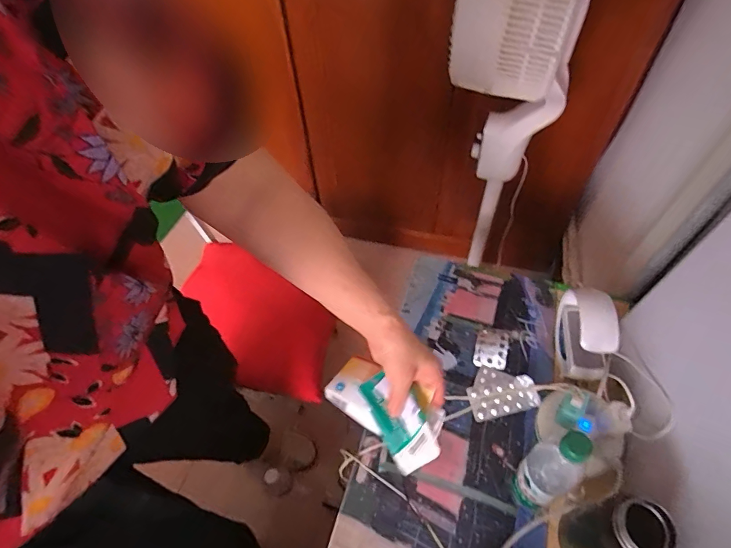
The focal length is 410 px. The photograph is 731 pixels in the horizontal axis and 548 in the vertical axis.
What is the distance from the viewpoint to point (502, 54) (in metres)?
0.688

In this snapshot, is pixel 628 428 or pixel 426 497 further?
pixel 426 497

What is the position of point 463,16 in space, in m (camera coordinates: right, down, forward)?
(0.169, -0.440, 0.693)

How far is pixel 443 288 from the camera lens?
33.14 inches

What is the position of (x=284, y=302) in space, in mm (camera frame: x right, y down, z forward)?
(-183, 68, 981)

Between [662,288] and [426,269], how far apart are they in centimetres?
43.0

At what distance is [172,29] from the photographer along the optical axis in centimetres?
110.2

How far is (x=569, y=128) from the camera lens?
1.228m

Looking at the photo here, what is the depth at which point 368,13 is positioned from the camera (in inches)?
42.27

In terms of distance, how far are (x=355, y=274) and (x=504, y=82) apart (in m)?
0.510

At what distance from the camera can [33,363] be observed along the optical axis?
230mm

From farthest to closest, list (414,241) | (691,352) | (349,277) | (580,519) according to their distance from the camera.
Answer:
(414,241), (691,352), (580,519), (349,277)

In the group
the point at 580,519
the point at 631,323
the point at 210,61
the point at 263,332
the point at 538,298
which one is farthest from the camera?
the point at 210,61

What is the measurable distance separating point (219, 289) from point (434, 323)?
0.506 metres

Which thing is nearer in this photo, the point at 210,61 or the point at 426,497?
the point at 426,497

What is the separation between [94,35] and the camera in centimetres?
108.8

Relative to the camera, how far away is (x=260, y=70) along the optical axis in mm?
1173

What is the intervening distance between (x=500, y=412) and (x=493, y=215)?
562 millimetres

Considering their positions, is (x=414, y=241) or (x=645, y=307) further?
(x=414, y=241)

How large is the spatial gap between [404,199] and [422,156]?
0.606ft

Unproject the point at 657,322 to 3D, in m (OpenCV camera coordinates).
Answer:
(0.514, 0.086, 0.680)

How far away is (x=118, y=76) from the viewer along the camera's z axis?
3.773 ft

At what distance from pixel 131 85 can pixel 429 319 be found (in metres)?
1.019
